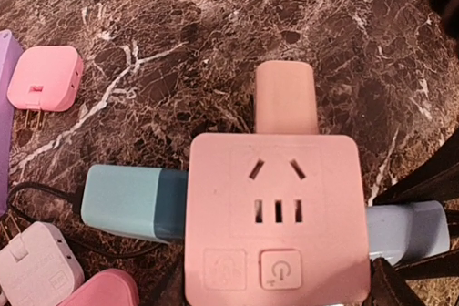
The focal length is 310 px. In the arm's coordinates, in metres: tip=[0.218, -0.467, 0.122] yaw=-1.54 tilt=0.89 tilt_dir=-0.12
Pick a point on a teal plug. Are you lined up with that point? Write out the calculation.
Teal plug: at (132, 202)
Going straight down, the gripper lands at: (282, 278)
Gap right in the image ≈ -0.053 m
Gap up in the image ≈ 0.025 m
Image right, in the arm's axes = (cos(yaw), sin(yaw)) = (cos(-1.54), sin(-1.54)) = (0.031, -1.000)
Image up, in the arm's axes = (-sin(yaw), cos(yaw)) = (1.000, 0.031)
Move = gap right · image right + gap up · image up = -0.053 · (0.031, -1.000) + 0.025 · (1.000, 0.031) = (0.023, 0.054) m
New position = tip + move = (0.218, -0.467) + (0.023, 0.054) = (0.241, -0.413) m
Distance to move = √(0.023² + 0.054²) = 0.059 m
Lined up (within 0.02 m)? 0.059 ≥ 0.02, so no
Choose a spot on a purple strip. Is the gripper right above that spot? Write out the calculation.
Purple strip: at (6, 50)
Going straight down, the gripper lands at: (282, 278)
Gap right in the image ≈ -0.220 m
Gap up in the image ≈ 0.144 m
Image right, in the arm's axes = (cos(yaw), sin(yaw)) = (cos(-1.54), sin(-1.54)) = (0.031, -1.000)
Image up, in the arm's axes = (-sin(yaw), cos(yaw)) = (1.000, 0.031)
Move = gap right · image right + gap up · image up = -0.220 · (0.031, -1.000) + 0.144 · (1.000, 0.031) = (0.137, 0.224) m
New position = tip + move = (0.218, -0.467) + (0.137, 0.224) = (0.355, -0.243) m
Distance to move = √(0.137² + 0.224²) = 0.263 m
Lined up (within 0.02 m)? 0.263 ≥ 0.02, so no
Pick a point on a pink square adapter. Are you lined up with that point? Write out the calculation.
Pink square adapter: at (45, 82)
Going straight down, the gripper lands at: (282, 278)
Gap right in the image ≈ -0.173 m
Gap up in the image ≈ 0.121 m
Image right, in the arm's axes = (cos(yaw), sin(yaw)) = (cos(-1.54), sin(-1.54)) = (0.031, -1.000)
Image up, in the arm's axes = (-sin(yaw), cos(yaw)) = (1.000, 0.031)
Move = gap right · image right + gap up · image up = -0.173 · (0.031, -1.000) + 0.121 · (1.000, 0.031) = (0.116, 0.177) m
New position = tip + move = (0.218, -0.467) + (0.116, 0.177) = (0.334, -0.290) m
Distance to move = √(0.116² + 0.177²) = 0.212 m
Lined up (within 0.02 m)? 0.212 ≥ 0.02, so no
